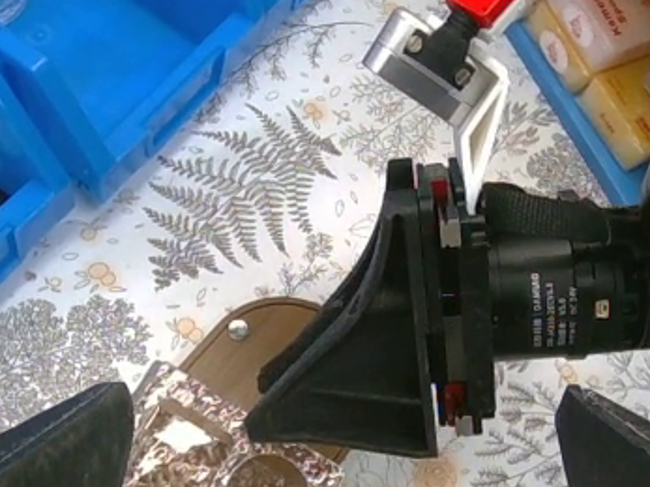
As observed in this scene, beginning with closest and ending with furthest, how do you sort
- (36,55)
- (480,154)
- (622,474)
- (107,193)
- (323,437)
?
1. (622,474)
2. (480,154)
3. (323,437)
4. (36,55)
5. (107,193)

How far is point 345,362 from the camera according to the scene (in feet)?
0.93

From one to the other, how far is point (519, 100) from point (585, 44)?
0.198 ft

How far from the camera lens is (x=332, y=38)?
54.4 cm

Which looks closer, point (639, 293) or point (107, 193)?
point (639, 293)

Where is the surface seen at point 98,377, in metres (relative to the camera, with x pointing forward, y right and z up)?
(0.406, -0.125, -0.074)

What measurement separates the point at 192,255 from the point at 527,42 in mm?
312

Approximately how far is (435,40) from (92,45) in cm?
31.3

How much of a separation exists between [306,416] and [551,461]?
22.6 cm

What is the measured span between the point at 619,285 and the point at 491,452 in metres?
0.21

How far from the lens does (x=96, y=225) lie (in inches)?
17.43

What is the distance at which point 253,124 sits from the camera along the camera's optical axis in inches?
19.62

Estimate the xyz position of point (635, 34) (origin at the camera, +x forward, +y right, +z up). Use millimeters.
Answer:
(523, 220, 147)

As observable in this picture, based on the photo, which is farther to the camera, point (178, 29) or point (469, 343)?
point (178, 29)

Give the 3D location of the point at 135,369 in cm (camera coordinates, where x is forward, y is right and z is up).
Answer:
(41.2, -10.6, -7.1)

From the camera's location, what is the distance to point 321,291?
459 mm

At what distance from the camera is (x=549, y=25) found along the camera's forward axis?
1.818 ft

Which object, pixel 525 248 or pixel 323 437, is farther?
pixel 323 437

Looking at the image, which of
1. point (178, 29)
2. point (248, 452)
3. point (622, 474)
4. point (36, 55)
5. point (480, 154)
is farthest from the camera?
point (178, 29)

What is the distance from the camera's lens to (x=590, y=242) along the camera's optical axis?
263mm

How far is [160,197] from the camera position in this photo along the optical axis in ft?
1.51

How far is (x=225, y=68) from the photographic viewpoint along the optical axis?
462mm

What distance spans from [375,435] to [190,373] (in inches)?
5.49
